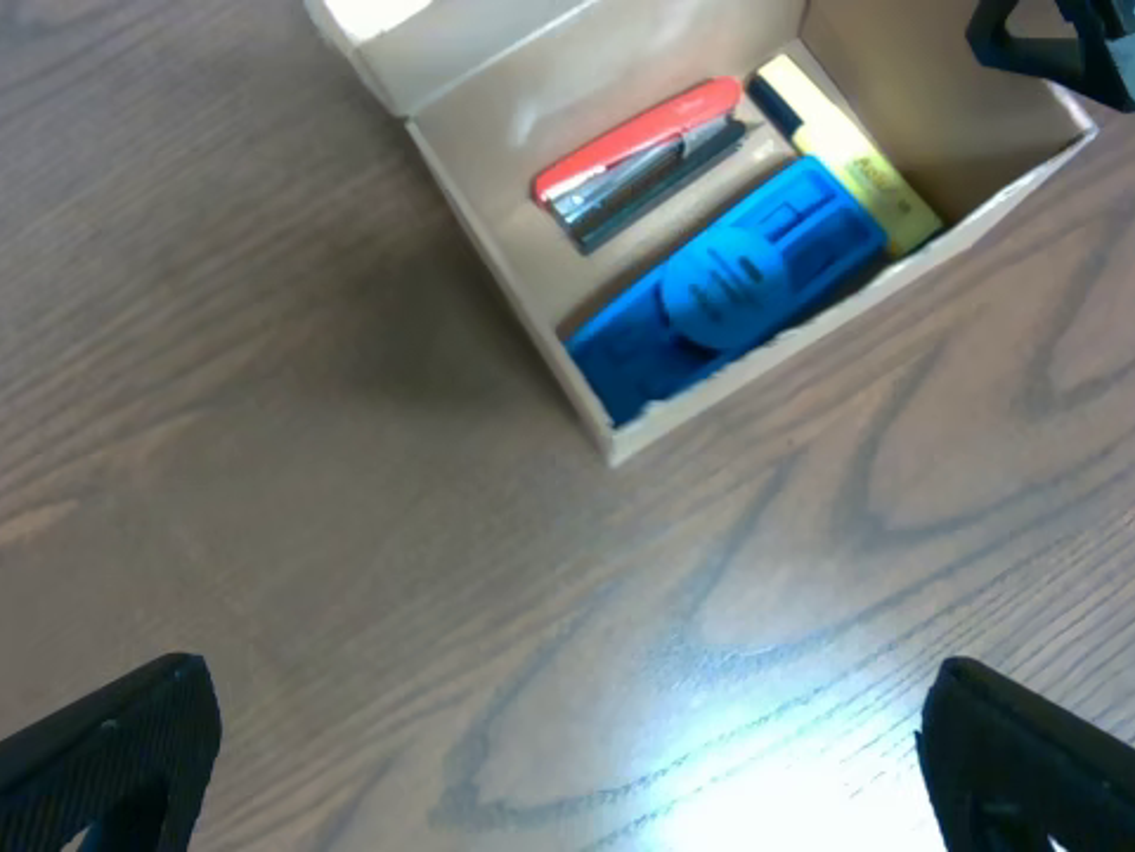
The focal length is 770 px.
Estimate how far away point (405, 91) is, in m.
0.274
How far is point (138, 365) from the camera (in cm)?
37.1
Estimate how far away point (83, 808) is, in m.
0.071
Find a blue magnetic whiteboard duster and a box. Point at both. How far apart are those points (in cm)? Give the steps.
Blue magnetic whiteboard duster: at (795, 237), depth ≈ 32.7 cm
Box: at (942, 119), depth ≈ 29.9 cm
Difference across the image ≈ 6.4 cm
Depth difference = 32.7 - 29.9 = 2.8 cm
Distance = sqrt(difference across the image^2 + depth difference^2) = sqrt(6.4^2 + 2.8^2) = 7.0 cm
